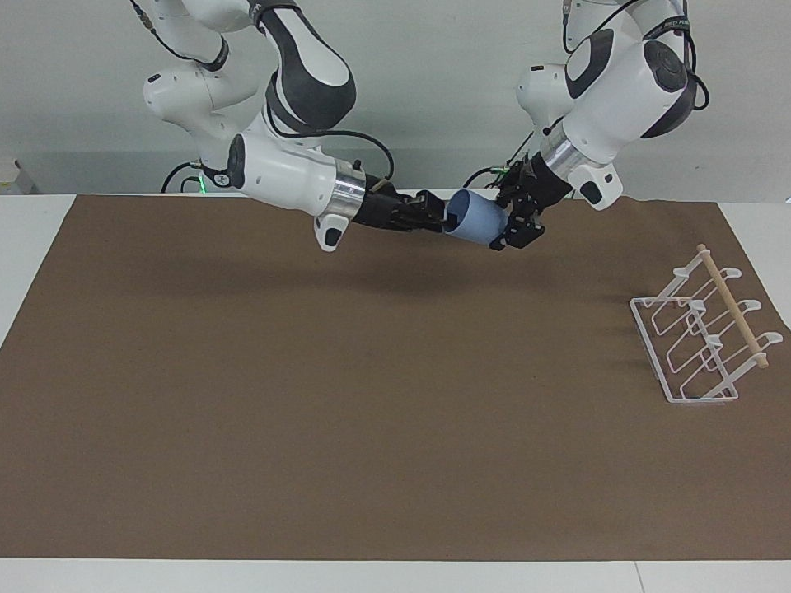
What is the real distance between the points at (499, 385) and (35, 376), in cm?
87.3
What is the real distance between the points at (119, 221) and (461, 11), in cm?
112.2
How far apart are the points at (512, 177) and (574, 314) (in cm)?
37.0
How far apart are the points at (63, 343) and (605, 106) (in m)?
1.02
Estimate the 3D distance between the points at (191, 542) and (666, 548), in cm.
74.3
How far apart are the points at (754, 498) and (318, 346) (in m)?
0.80
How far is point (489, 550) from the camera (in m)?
0.79
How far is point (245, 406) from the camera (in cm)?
92.5
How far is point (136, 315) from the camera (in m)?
1.03
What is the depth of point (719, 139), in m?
1.91
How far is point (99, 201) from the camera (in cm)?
121.3
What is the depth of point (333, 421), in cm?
91.0
